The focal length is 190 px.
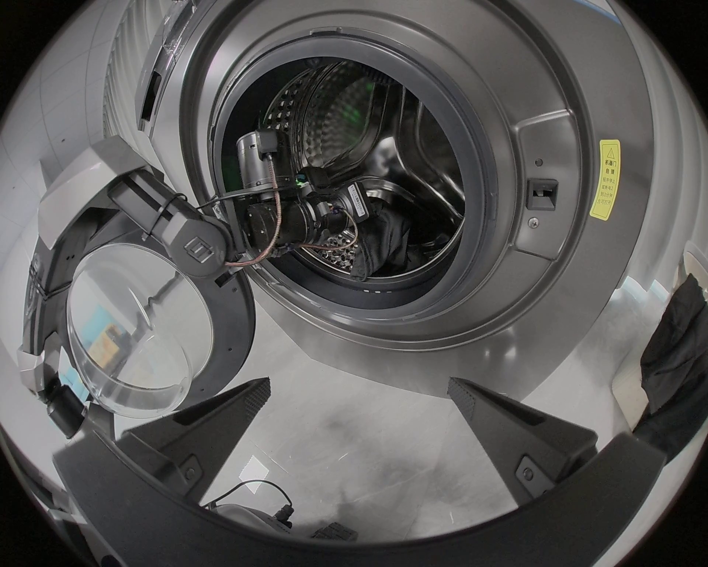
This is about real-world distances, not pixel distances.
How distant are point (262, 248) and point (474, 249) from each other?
0.621 feet

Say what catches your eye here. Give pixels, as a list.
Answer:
- black garment [384,243]

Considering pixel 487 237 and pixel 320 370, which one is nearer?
pixel 487 237

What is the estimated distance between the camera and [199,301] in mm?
268

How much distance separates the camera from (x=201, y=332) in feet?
0.93

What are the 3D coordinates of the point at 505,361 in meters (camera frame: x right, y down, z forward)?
(0.204, 0.106, 0.206)

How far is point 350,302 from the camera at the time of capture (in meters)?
0.30

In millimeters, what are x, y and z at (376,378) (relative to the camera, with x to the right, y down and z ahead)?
(59, 248, 466)

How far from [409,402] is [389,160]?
0.56 meters

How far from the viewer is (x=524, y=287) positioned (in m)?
0.14

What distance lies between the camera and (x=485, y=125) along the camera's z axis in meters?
0.08

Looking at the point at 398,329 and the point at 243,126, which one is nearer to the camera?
the point at 243,126

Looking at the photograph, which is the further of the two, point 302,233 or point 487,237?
point 302,233

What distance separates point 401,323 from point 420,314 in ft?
0.13

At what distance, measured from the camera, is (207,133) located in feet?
0.51

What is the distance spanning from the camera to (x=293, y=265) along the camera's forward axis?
32.4cm

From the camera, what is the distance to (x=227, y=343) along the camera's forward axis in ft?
1.05

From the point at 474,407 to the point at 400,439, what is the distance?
16.84 inches
